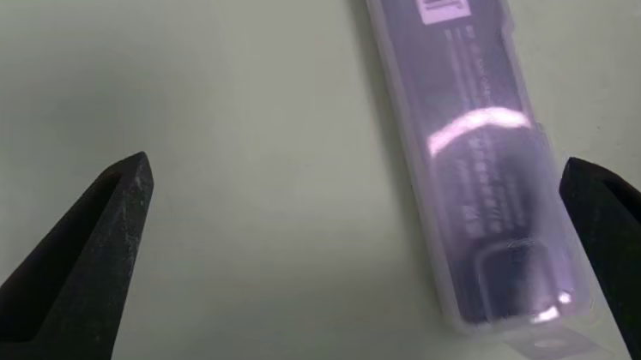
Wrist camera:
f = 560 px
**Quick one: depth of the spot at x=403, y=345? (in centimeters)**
approx. 15.1 centimeters

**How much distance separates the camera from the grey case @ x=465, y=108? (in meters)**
approx. 0.147 meters

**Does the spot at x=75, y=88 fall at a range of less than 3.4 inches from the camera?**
no

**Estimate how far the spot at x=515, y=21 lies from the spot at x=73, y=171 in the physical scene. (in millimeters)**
approx. 138 millimeters

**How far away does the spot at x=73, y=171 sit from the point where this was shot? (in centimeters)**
approx. 15.8 centimeters

